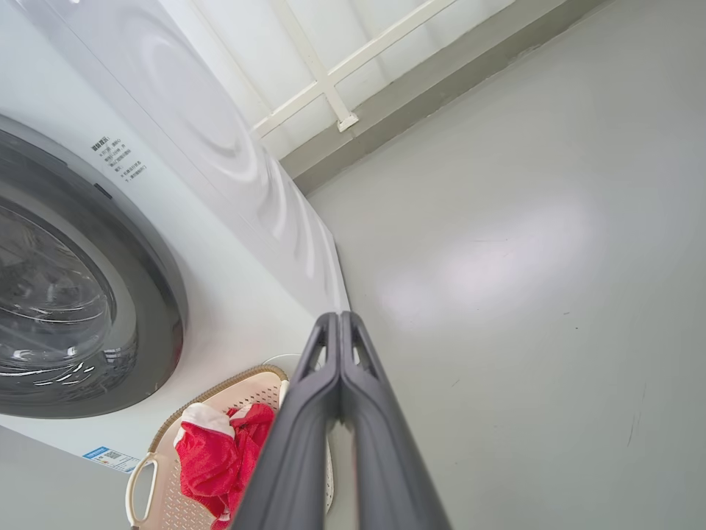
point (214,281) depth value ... 0.472 meters
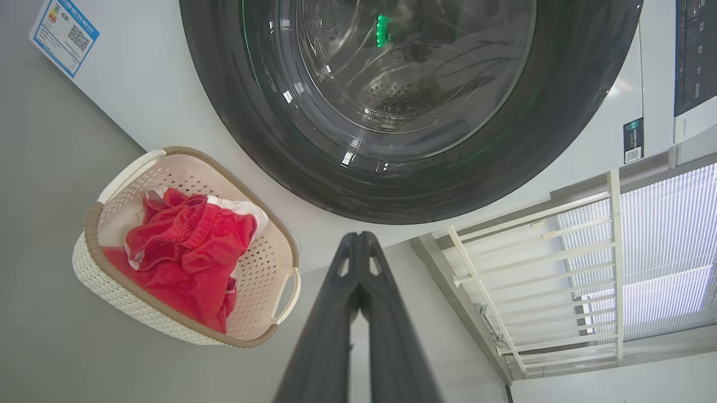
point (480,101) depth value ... 0.359 meters
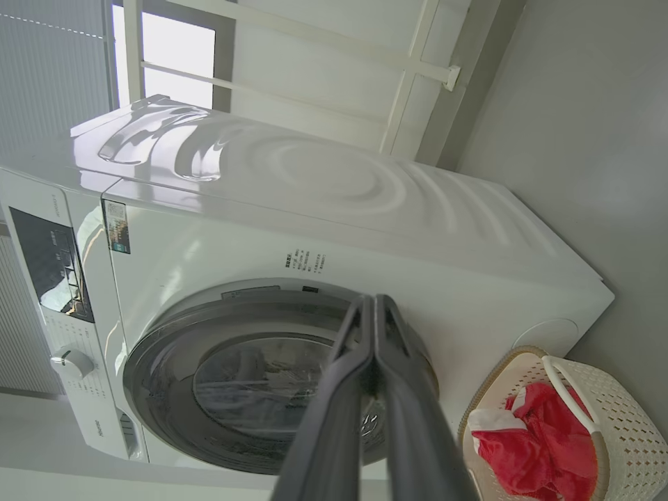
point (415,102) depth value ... 1.269 meters
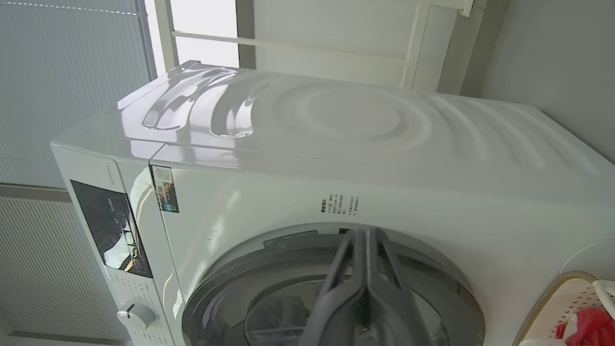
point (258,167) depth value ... 0.425 meters
